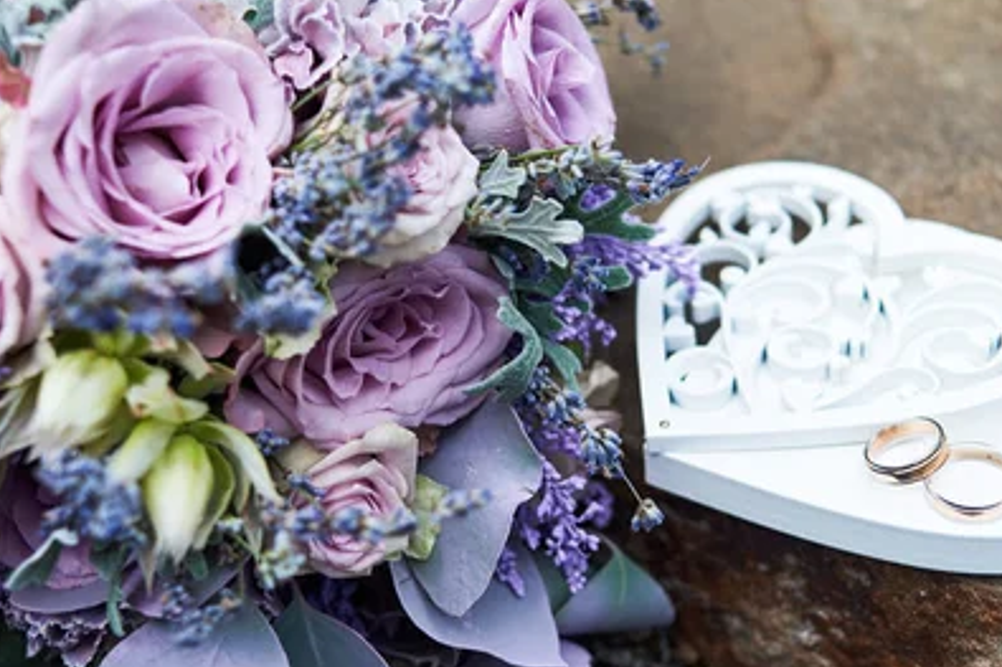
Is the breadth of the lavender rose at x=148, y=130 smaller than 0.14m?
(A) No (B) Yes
B
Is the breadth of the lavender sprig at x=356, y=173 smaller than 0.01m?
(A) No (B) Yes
A
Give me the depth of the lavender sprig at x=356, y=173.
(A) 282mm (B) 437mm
B
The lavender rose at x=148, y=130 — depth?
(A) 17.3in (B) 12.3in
A
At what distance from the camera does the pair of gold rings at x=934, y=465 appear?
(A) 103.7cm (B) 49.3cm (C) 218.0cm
B
